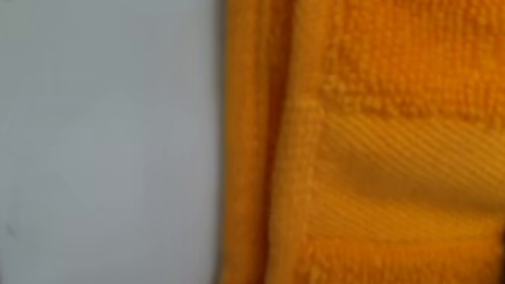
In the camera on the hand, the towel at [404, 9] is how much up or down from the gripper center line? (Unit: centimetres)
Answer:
Go 4.3 cm up.
